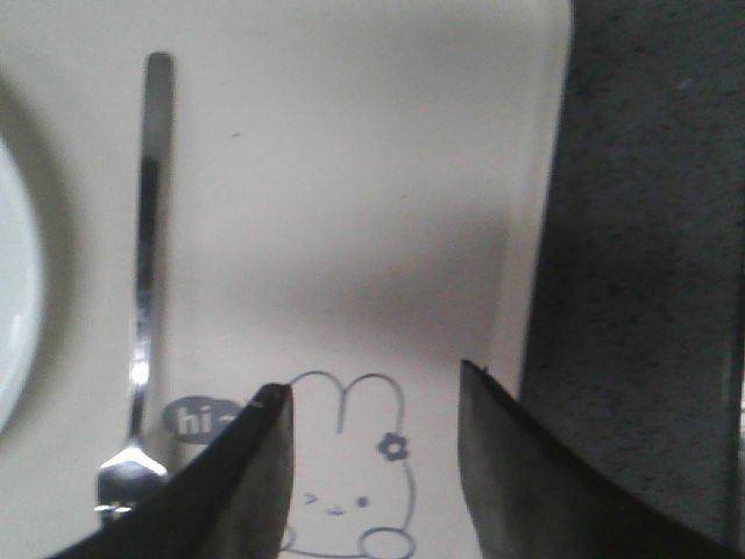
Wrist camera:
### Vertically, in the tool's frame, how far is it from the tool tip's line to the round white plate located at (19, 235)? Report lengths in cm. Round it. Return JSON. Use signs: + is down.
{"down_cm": -1}

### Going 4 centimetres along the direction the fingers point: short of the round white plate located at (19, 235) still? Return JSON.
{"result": true}

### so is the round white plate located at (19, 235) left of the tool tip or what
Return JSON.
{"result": true}

